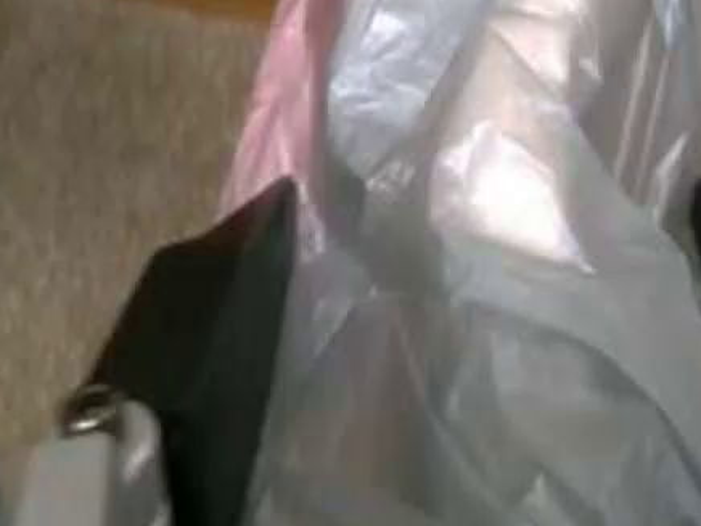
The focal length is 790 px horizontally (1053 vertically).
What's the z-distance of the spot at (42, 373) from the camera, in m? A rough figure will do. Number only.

0.39

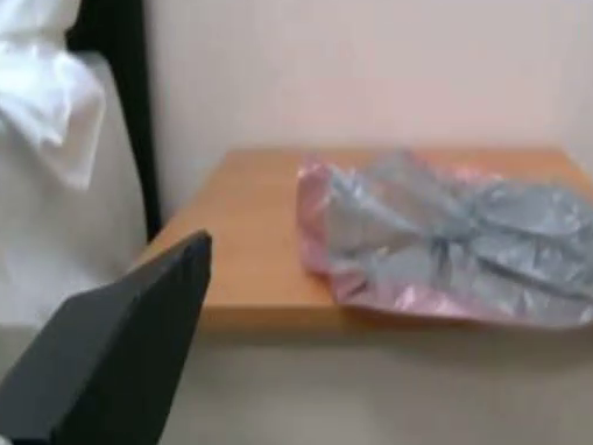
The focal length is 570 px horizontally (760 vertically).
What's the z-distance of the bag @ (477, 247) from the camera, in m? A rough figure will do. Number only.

0.37

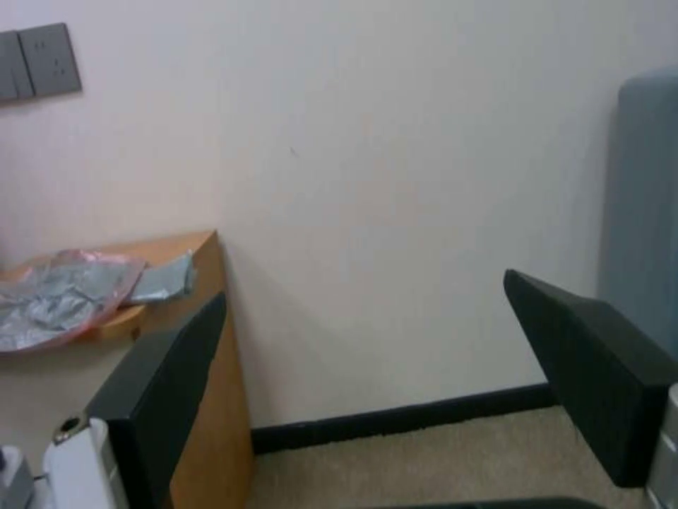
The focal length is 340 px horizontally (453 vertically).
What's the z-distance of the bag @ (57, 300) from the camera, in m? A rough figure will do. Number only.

0.41

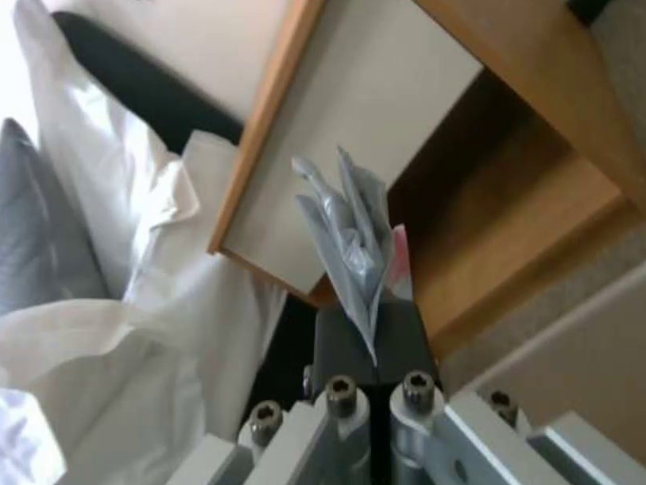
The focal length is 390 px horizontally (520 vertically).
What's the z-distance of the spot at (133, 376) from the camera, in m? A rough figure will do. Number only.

0.45

